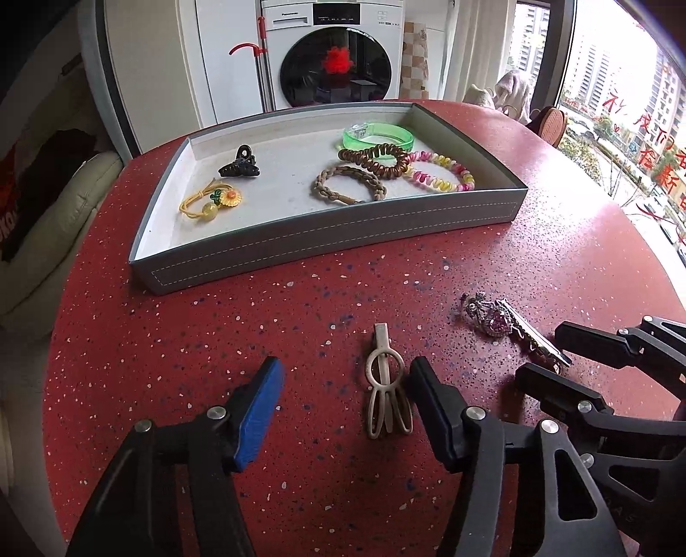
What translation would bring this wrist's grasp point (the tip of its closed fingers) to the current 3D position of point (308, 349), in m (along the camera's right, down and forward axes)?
(-0.019, -0.006, 0.004)

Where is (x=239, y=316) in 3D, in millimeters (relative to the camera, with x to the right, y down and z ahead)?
(-62, 13, 145)

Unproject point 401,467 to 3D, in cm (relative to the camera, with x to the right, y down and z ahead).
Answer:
(2.5, 8.0, 10.0)

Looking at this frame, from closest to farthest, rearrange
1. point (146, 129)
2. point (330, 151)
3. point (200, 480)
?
1. point (200, 480)
2. point (330, 151)
3. point (146, 129)

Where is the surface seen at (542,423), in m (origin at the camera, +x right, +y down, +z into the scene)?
(0.065, 0.043, 0.062)

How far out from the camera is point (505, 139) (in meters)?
0.315

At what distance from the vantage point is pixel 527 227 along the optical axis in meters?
0.191

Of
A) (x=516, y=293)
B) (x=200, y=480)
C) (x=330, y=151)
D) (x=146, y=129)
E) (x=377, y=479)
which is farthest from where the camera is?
(x=146, y=129)

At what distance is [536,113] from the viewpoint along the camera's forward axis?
0.649m

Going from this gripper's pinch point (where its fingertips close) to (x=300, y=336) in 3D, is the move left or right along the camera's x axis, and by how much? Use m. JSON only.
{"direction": "left", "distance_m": 0.024}

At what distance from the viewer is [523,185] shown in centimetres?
16.6

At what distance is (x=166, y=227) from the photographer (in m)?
0.177

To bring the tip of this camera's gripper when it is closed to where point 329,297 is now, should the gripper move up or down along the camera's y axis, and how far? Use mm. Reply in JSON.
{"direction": "up", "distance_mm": 33}

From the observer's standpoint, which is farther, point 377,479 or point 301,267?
point 301,267

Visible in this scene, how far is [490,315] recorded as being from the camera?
0.437 feet

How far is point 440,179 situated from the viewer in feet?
0.642

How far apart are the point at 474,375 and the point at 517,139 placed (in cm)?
42.4

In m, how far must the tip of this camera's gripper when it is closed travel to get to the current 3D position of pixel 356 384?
0.013

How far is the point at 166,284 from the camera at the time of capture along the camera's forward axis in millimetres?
144

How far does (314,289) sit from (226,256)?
0.185 feet

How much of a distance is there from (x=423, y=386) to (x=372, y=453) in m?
0.043

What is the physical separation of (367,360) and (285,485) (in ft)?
0.241

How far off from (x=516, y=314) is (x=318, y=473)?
13.9cm

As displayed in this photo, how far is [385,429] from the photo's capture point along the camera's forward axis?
0.363ft

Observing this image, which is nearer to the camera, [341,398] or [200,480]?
[200,480]

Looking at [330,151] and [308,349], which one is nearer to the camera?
[308,349]

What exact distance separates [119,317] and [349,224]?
181 mm
